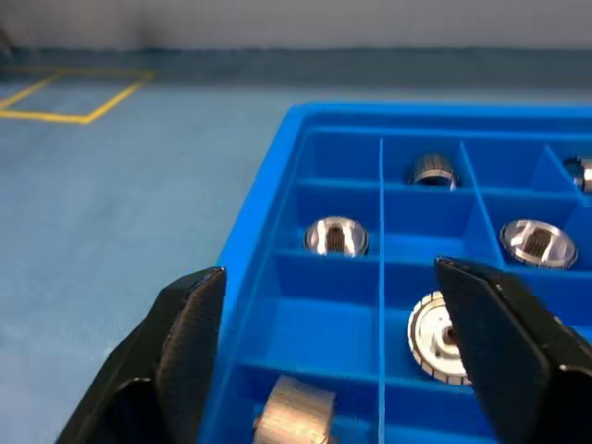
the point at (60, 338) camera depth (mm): 196
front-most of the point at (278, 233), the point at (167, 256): point at (278, 233)
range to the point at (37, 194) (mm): 292
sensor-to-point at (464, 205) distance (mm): 204
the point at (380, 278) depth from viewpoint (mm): 161
